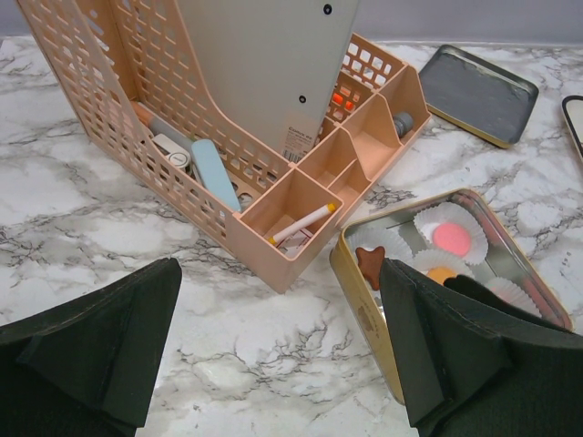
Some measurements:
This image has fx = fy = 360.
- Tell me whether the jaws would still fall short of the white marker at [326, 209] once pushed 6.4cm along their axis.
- Yes
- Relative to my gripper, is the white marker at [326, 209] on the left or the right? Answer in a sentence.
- Horizontally, the white marker at [326, 209] is offset from the gripper to the right.
